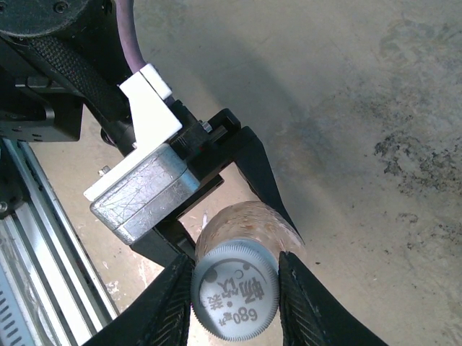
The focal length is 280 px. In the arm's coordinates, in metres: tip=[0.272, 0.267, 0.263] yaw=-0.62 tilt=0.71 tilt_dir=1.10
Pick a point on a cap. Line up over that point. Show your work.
Cap: pixel (234, 288)
Where the gripper would land: (235, 267)
Error right in the picture ≈ 0.001 m
Error up in the picture ≈ -0.007 m
Picture right, in the arm's axes = (cos(yaw), sin(yaw)) = (cos(-0.62), sin(-0.62)) = (0.814, -0.581)
Picture up, in the arm's axes = (-sin(yaw), cos(yaw)) = (0.581, 0.814)
Move = error right × picture right + error up × picture up = 0.001 × (0.814, -0.581) + (-0.007) × (0.581, 0.814) = (-0.003, -0.006) m
New position = tip + move = (0.272, 0.267) + (-0.003, -0.006) = (0.269, 0.261) m
Distance to move = √((-0.003)² + (-0.006)²) = 0.007 m
Already lined up (within 0.02 m)? 0.007 < 0.02, so yes
